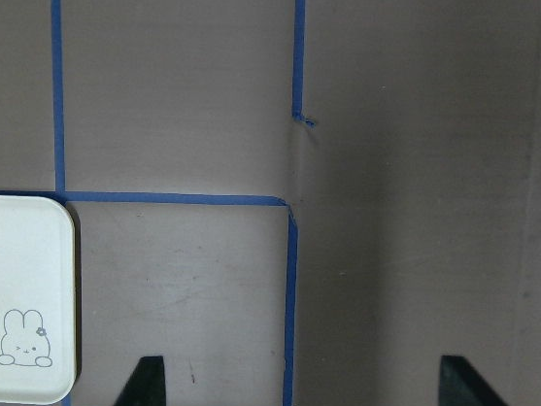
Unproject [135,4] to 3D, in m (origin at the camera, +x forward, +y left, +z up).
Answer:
(0.443, 0.133, 0.195)

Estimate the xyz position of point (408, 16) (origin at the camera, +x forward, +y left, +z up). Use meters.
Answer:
(0.440, -0.135, 0.182)

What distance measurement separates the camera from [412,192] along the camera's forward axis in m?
0.460

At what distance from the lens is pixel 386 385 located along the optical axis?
0.484m

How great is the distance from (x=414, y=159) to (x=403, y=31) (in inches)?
4.97

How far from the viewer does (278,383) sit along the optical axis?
1.593ft

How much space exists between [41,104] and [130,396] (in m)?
0.417

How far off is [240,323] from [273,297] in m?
0.045

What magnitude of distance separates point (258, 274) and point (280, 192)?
8.9cm

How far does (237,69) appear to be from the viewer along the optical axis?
44.8cm

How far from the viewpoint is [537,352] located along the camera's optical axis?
0.478 meters

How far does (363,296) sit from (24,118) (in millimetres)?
393

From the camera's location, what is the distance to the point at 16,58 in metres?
0.451

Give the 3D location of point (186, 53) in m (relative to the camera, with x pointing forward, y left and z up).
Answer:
(0.448, 0.083, 0.148)

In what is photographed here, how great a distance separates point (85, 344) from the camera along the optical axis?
48.3cm

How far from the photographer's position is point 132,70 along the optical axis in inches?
17.72

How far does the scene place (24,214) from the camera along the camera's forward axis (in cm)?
46.6

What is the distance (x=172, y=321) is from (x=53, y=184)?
0.620 ft
